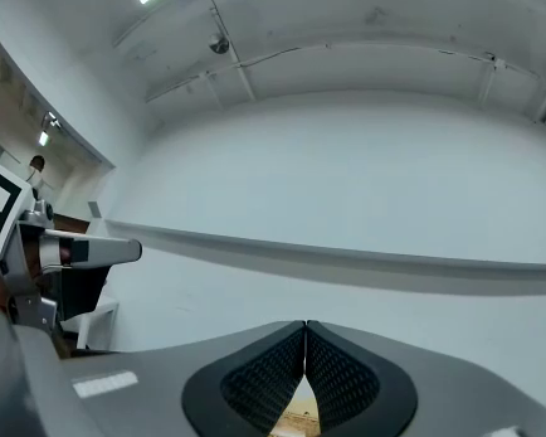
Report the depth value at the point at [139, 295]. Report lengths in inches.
Depth: 54.7 inches.
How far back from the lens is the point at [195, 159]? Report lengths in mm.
It's 1707 millimetres away.
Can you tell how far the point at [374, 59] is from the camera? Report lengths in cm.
Estimated at 119.9 centimetres.
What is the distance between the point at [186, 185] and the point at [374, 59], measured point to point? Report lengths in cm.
About 188.5 centimetres apart.
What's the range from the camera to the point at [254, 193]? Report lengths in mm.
I'd estimate 1225 millimetres.
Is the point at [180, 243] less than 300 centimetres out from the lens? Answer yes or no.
yes
